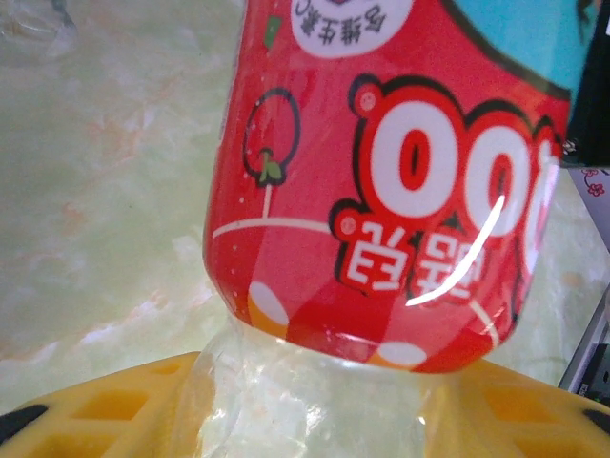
[request] What's the spatial distance between pixel column 165, row 322 and the bottle at pixel column 380, row 191? Answer in inches. Just the number.
[reply] 6.6
[request] distance camera pixel column 168, row 211
Answer in inches. Just the number.
[reply] 8.1
[request] Roughly how far is pixel column 168, row 211 from pixel column 19, row 21 in the actual scene? Answer in inches. Just the number.
[reply] 4.7
